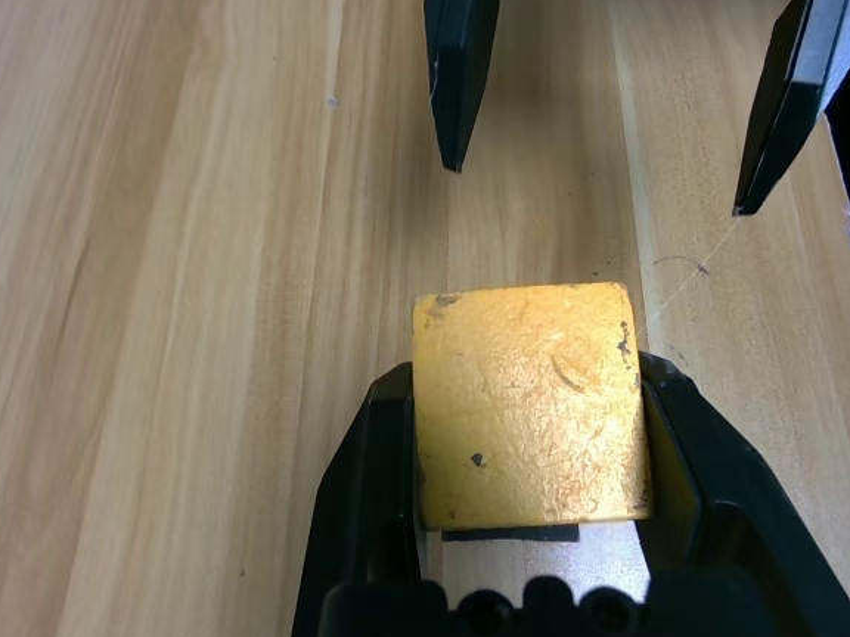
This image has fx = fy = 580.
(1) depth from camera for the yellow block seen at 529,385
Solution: 104 mm
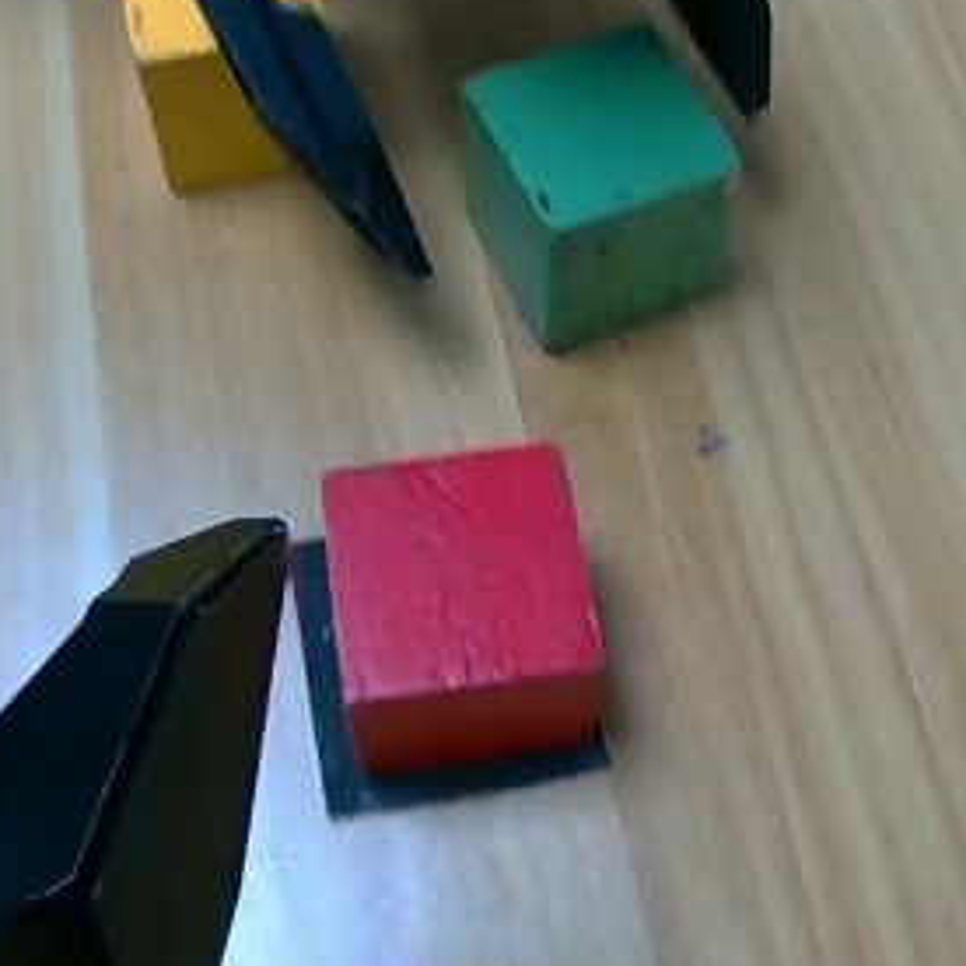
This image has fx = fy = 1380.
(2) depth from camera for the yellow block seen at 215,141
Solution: 286 mm
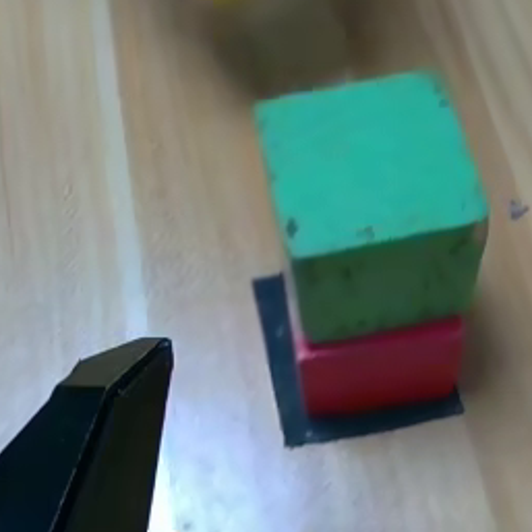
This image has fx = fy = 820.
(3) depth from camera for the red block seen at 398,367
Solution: 208 mm
